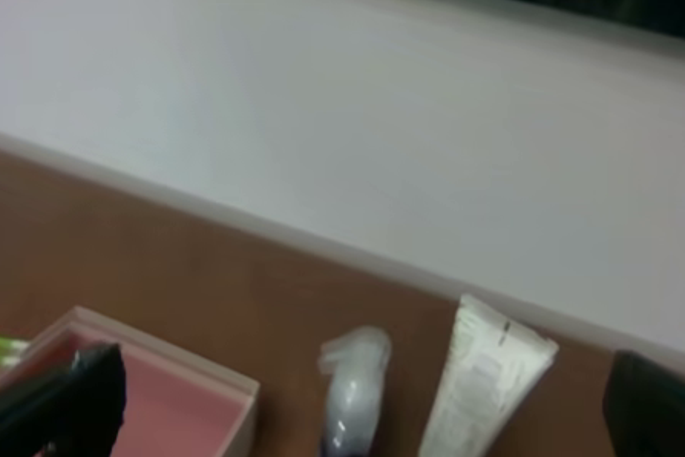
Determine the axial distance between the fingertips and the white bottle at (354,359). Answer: Around 234 mm forward.
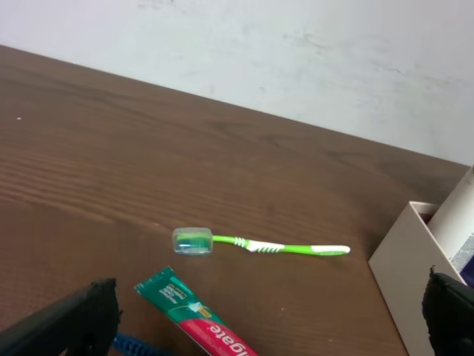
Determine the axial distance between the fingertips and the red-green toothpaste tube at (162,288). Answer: Around 122 mm forward.
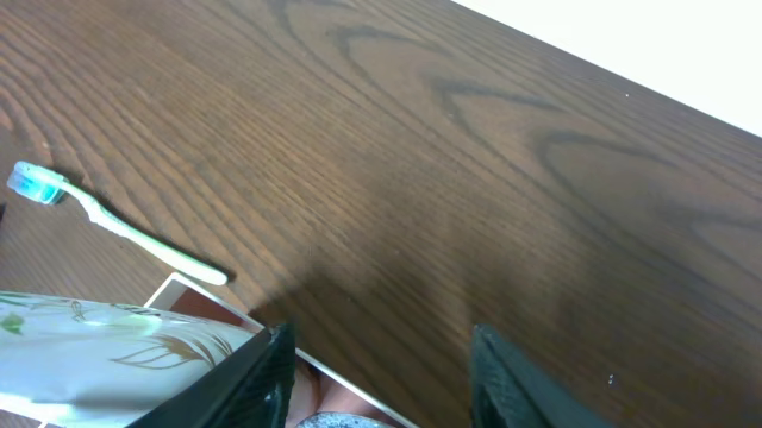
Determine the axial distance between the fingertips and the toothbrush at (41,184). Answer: Around 191 mm forward.
